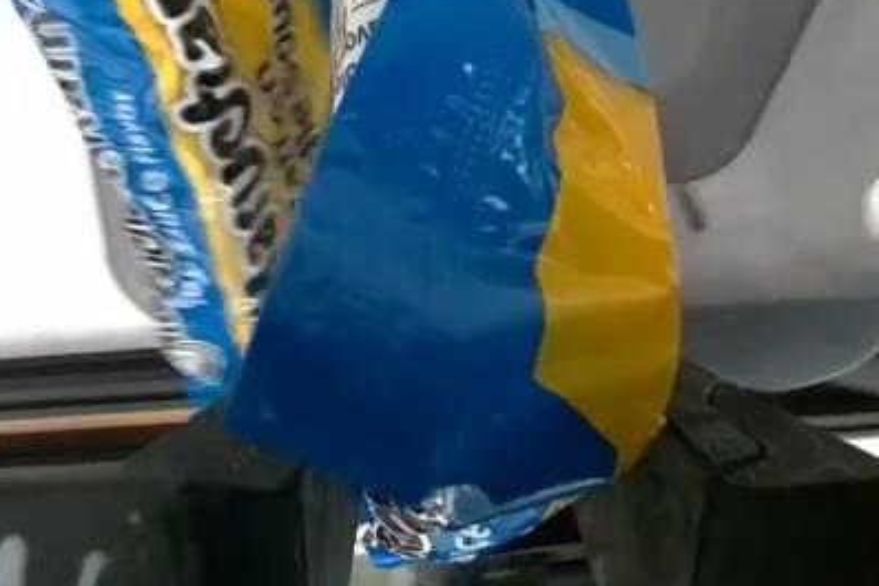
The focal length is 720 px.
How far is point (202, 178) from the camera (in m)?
0.113
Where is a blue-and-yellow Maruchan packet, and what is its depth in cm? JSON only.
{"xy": [461, 365], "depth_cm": 6.2}
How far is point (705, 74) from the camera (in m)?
0.229
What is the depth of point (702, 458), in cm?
6.3
